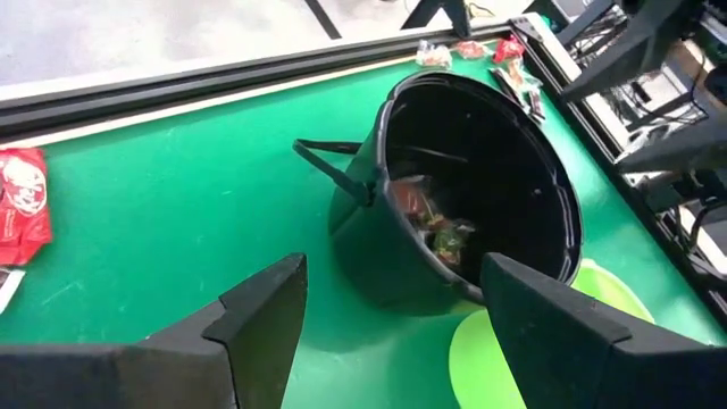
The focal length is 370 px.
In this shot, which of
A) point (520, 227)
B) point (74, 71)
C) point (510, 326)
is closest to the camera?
point (510, 326)

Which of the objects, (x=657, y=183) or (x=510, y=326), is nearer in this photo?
(x=510, y=326)

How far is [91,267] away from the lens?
0.796ft

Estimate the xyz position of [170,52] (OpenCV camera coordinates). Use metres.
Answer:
(-0.712, -0.567, 1.335)

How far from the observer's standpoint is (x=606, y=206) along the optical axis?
56.3 centimetres

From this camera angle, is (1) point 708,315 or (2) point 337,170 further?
(1) point 708,315

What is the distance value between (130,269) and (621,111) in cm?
292.5

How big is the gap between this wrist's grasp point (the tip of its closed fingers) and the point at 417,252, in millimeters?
90

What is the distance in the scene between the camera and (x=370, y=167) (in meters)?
0.216

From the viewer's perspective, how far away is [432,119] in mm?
318

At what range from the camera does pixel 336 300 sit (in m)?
0.310

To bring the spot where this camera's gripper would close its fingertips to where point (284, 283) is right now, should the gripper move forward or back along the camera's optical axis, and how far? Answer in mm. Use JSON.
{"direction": "back", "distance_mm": 27}

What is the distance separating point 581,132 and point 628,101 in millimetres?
2352

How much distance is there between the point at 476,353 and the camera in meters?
0.346

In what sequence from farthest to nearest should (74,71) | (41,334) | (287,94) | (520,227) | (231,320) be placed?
(74,71), (287,94), (520,227), (41,334), (231,320)

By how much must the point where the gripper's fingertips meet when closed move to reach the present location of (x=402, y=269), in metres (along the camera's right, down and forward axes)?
(0.012, 0.018, 0.114)

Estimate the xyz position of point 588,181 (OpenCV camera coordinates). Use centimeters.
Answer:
(34.8, -4.2, 57.0)

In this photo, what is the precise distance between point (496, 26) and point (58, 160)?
0.626m

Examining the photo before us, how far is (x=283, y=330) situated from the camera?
8.3 centimetres

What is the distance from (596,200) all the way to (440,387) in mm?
410

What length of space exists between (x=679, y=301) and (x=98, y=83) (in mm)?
763

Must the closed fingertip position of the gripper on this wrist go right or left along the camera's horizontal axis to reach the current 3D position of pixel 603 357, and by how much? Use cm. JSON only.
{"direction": "right", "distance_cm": 2.9}

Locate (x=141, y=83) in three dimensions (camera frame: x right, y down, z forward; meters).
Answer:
(-0.182, -0.101, 0.296)

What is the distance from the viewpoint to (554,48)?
0.691 metres

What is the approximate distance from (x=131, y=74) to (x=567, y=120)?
621 millimetres

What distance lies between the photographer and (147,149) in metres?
0.290

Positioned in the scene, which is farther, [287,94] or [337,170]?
[287,94]
